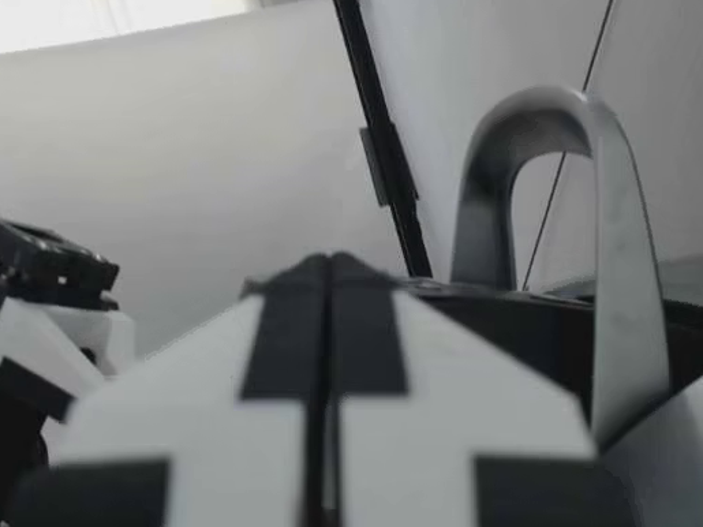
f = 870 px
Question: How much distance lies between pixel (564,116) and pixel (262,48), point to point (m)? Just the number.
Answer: 0.741

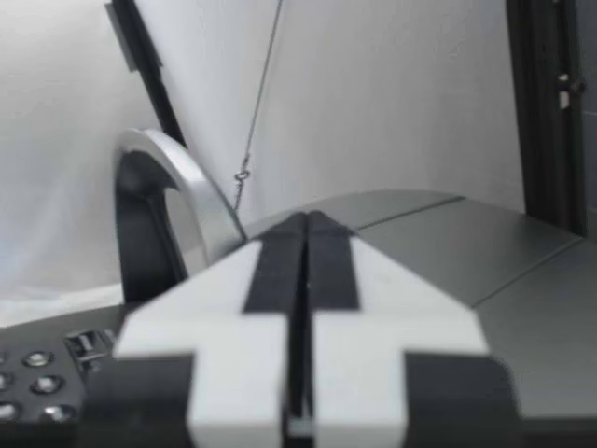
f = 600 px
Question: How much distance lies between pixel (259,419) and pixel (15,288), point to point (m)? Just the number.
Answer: 0.896

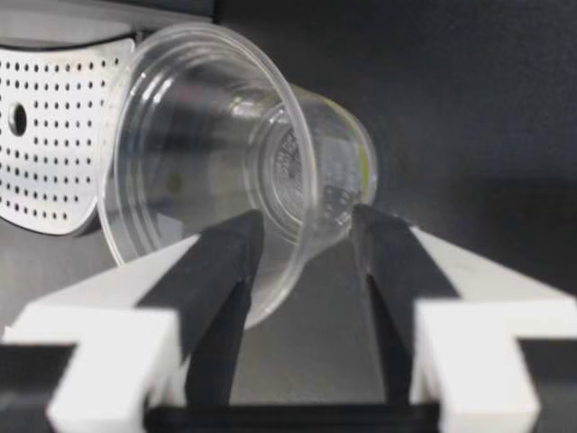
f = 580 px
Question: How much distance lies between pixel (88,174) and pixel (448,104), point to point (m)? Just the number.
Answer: 0.168

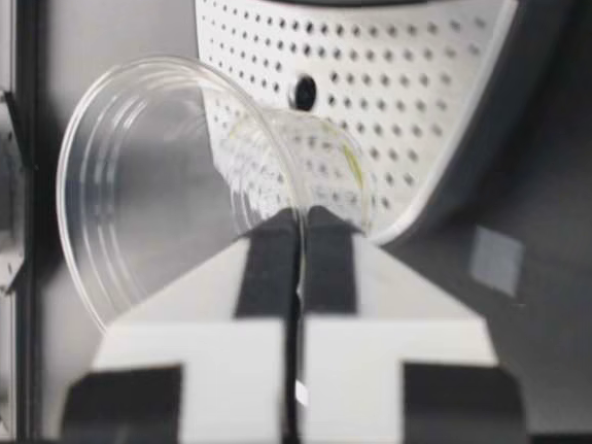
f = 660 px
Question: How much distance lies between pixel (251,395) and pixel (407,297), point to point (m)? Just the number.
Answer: 0.025

